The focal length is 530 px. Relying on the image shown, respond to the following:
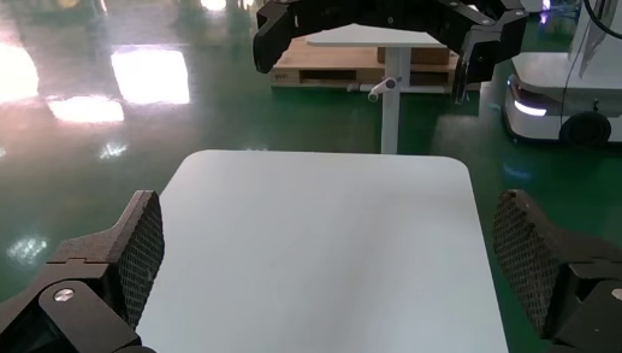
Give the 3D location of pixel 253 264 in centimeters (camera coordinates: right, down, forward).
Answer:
(-8.7, 13.0, 77.6)

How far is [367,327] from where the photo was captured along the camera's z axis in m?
0.69

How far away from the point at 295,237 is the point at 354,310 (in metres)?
0.17

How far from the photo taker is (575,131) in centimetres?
235.2

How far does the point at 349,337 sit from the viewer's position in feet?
2.22

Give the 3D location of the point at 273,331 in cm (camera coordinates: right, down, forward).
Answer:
(-5.0, 20.2, 67.9)

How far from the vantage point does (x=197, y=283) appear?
2.419ft

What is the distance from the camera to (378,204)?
91.9cm

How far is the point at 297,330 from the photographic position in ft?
2.24

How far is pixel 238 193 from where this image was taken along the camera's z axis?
0.92 meters

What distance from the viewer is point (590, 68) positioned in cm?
217.4

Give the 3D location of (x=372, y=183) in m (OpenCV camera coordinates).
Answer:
(0.111, 0.013, 0.968)

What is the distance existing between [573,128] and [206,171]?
193.8 cm

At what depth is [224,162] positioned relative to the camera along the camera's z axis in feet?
3.27
